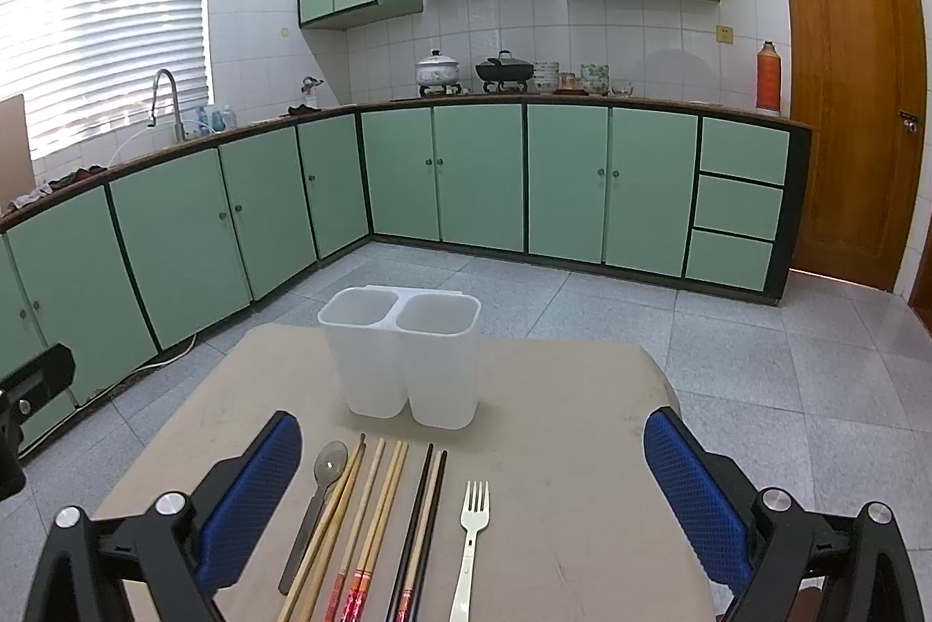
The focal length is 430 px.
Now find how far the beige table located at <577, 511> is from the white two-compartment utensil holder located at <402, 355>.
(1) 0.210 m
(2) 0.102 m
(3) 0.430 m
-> (1) 0.210 m
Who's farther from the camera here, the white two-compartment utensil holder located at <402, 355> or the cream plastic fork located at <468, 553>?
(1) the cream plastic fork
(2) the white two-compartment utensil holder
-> (2) the white two-compartment utensil holder
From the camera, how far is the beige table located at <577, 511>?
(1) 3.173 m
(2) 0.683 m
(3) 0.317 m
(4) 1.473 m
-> (3) 0.317 m
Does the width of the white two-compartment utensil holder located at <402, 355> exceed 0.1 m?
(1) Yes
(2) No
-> (1) Yes
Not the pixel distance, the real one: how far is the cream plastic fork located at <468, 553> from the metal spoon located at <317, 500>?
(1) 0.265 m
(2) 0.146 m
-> (2) 0.146 m
